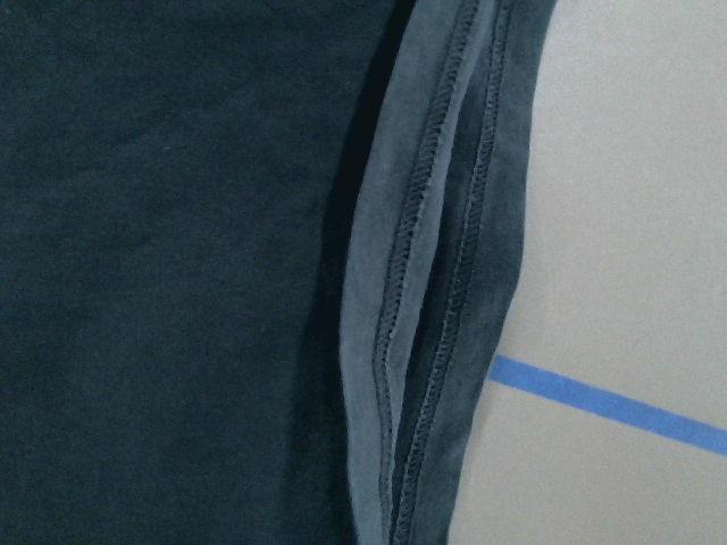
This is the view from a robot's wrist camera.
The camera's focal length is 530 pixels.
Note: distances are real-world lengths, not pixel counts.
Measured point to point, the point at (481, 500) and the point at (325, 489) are 2 inches apart.
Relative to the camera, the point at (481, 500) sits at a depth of 8 inches.
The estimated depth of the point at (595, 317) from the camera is 8 inches.
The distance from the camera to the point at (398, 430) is 7 inches.
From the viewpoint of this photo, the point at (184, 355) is 6 inches away.
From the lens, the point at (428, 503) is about 7 inches away.
